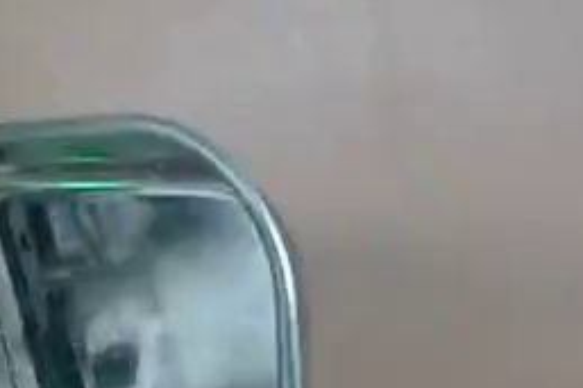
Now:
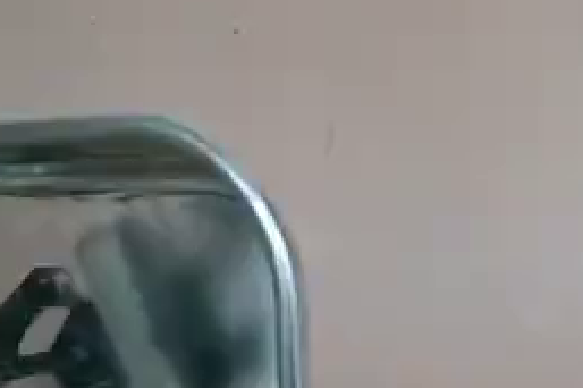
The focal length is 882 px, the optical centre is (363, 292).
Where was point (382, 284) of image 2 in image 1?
[529, 90]
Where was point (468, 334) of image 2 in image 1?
out of view
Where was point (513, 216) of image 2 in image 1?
out of view
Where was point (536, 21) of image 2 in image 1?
out of view
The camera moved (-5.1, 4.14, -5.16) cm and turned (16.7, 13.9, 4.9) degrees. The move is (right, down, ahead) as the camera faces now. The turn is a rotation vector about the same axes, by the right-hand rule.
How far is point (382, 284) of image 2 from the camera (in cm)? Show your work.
Same point in image 1: (529, 90)
Lens distortion: small
Corrected for the turn = (529, 90) rotated by (-16.7, -13.9, -4.9) degrees = (304, 349)
Parallax in x = 304 - 382 = -78 px
Pixels from centre = 304 - 363 = -59 px
Depth = (focal length * move right - pixels from centre * move ahead) / parallax = (882 * (-5.1) - (-59) * (-5.16)) / (-78) = (-4498.2 - 304.44) / (-78) = -4802.64 / (-78) = 61.6 cm
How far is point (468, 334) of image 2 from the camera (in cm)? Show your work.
Same point in image 1: out of view, so can't triangulate
Depth by eye ~ 66.3 cm
